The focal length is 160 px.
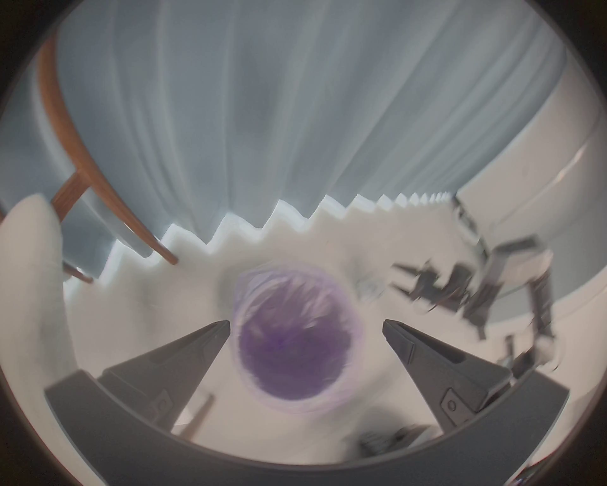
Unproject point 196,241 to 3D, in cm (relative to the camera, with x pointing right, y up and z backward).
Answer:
(-35.1, 0.7, -48.5)

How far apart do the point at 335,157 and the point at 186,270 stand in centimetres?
54.3

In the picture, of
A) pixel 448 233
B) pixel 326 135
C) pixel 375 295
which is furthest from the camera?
pixel 448 233

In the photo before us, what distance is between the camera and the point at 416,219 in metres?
1.000

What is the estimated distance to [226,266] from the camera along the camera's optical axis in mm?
485

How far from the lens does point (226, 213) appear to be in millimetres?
507

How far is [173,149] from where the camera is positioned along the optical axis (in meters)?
0.185

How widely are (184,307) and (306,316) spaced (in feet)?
1.170

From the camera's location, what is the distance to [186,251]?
459 millimetres

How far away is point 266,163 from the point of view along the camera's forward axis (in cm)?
31.4

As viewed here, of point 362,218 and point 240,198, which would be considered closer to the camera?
point 240,198

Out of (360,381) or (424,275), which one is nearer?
(424,275)

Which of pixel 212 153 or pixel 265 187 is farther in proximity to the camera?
pixel 265 187

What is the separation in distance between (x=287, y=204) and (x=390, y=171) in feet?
1.527

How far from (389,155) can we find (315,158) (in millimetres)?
275

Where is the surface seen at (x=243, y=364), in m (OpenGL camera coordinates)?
(-0.088, -0.178, -0.200)

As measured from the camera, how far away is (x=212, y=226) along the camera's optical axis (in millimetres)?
447

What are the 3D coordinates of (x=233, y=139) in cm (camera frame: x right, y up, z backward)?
(-14.8, 22.0, -29.5)

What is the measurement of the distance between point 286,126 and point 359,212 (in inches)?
26.15

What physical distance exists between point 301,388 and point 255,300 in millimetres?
177

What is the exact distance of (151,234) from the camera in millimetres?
294

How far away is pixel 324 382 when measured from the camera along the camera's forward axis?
0.775 feet

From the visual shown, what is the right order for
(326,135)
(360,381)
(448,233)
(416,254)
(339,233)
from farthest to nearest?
1. (448,233)
2. (416,254)
3. (339,233)
4. (360,381)
5. (326,135)
